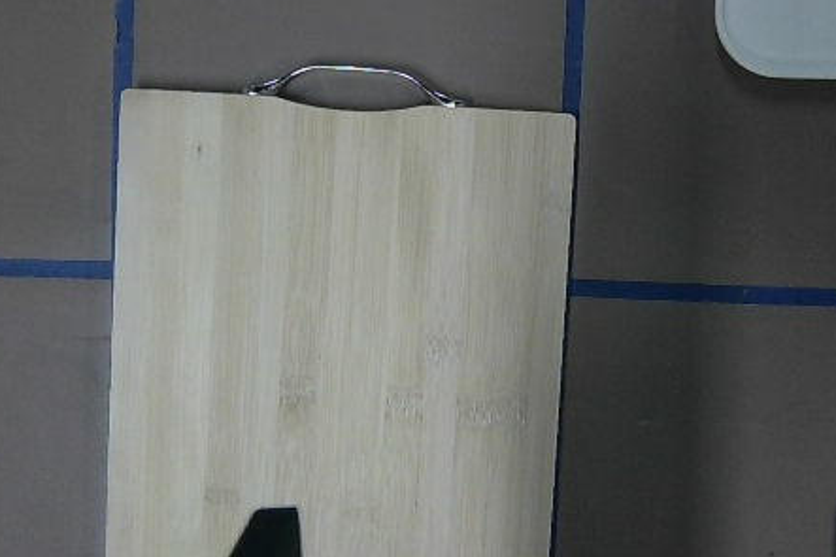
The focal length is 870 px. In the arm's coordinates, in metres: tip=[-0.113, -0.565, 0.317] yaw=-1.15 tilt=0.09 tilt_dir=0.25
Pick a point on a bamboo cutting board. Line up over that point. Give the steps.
Bamboo cutting board: pixel (336, 363)
Where the gripper would land: (511, 308)
Error right in the picture ≈ -0.096 m
Error up in the picture ≈ -0.027 m
Picture right, in the arm's axes = (cos(yaw), sin(yaw)) = (cos(-1.15), sin(-1.15)) = (0.408, -0.913)
Picture up, in the arm's axes = (-sin(yaw), cos(yaw)) = (0.913, 0.408)
Move = error right × picture right + error up × picture up = -0.096 × (0.408, -0.913) + (-0.027) × (0.913, 0.408) = (-0.064, 0.077) m
Target = tip + move = (-0.113, -0.565) + (-0.064, 0.077) = (-0.177, -0.488) m
Distance to move = √((-0.064)² + 0.077²) = 0.100 m
Lined up before moving (within 0.02 m)? 0.100 ≥ 0.02, so no
